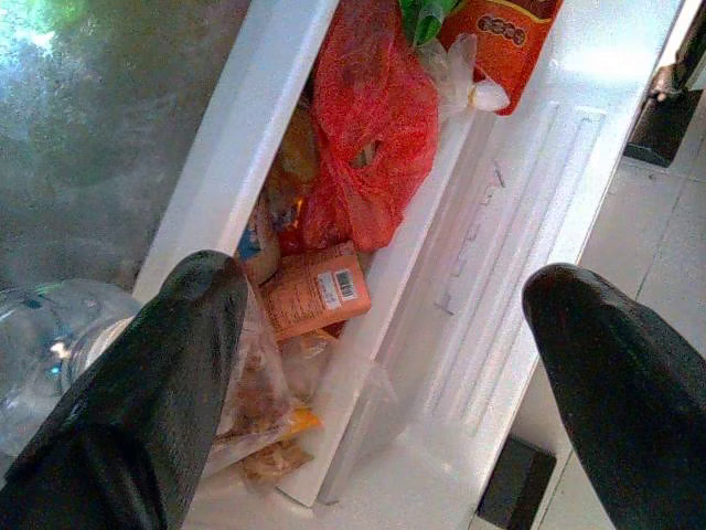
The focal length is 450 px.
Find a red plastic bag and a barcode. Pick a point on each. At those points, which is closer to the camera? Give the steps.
Red plastic bag: pixel (371, 123), depth ≈ 27.0 cm
Barcode: pixel (346, 285), depth ≈ 32.4 cm
Comparison: 27.0 < 32.4
Answer: red plastic bag
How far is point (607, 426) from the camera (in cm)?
7.2
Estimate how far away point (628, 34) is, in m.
0.513
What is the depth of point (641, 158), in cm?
63.5
